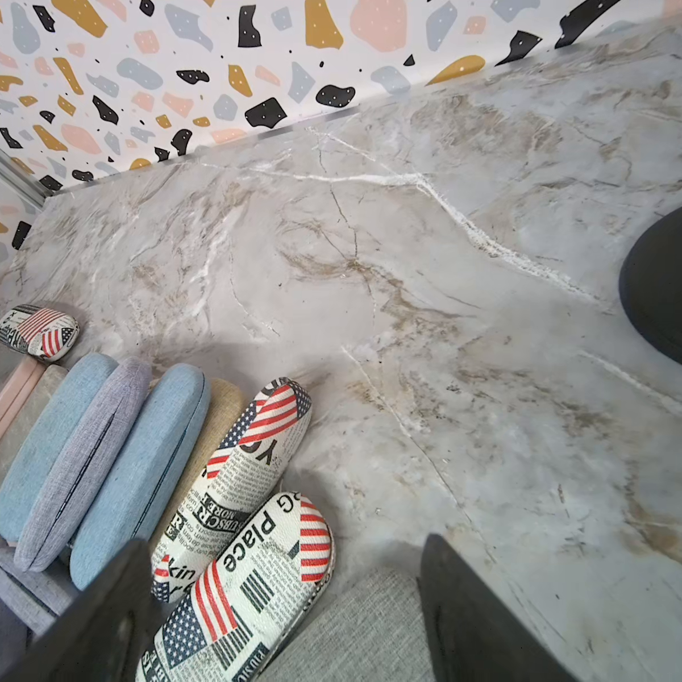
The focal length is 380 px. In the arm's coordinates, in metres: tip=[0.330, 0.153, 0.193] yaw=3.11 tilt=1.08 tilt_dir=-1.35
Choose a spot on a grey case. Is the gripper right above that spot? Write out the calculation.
Grey case: pixel (356, 638)
Going straight down, the gripper lands at: (404, 580)
Gap right in the image ≈ -0.028 m
Gap up in the image ≈ -0.025 m
Image right, in the arm's axes = (cos(yaw), sin(yaw)) = (cos(3.11), sin(3.11)) = (-1.000, 0.032)
Image up, in the arm's axes = (-sin(yaw), cos(yaw)) = (-0.032, -1.000)
Move = gap right × image right + gap up × image up = -0.028 × (-1.000, 0.032) + (-0.025) × (-0.032, -1.000) = (0.029, 0.024) m
New position = tip + move = (0.330, 0.153) + (0.029, 0.024) = (0.359, 0.177) m
Length of the move = √(0.029² + 0.024²) = 0.038 m
Lined up (within 0.02 m)? 0.038 ≥ 0.02, so no
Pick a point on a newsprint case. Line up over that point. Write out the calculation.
Newsprint case: pixel (254, 566)
Going straight down, the gripper lands at: (404, 580)
Gap right in the image ≈ -0.087 m
Gap up in the image ≈ 0.007 m
Image right, in the arm's axes = (cos(yaw), sin(yaw)) = (cos(3.11), sin(3.11)) = (-1.000, 0.032)
Image up, in the arm's axes = (-sin(yaw), cos(yaw)) = (-0.032, -1.000)
Move = gap right × image right + gap up × image up = -0.087 × (-1.000, 0.032) + 0.007 × (-0.032, -1.000) = (0.087, -0.010) m
New position = tip + move = (0.330, 0.153) + (0.087, -0.010) = (0.417, 0.143) m
Length of the move = √(0.087² + (-0.010)²) = 0.088 m
Lined up before the move (within 0.02 m)? 0.088 ≥ 0.02, so no
